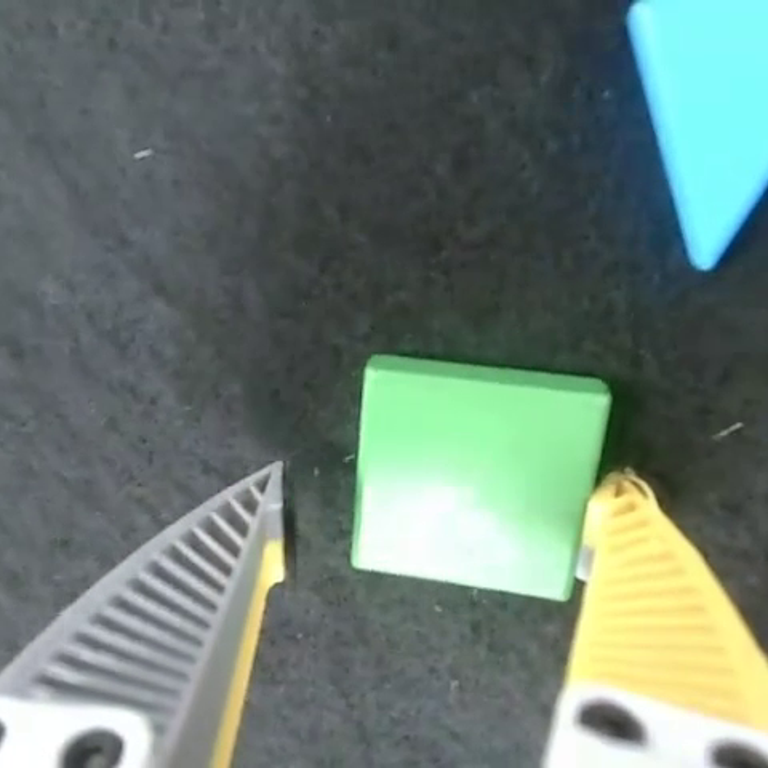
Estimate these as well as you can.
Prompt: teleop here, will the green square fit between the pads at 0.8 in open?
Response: No

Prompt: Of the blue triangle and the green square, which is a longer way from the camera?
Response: The green square

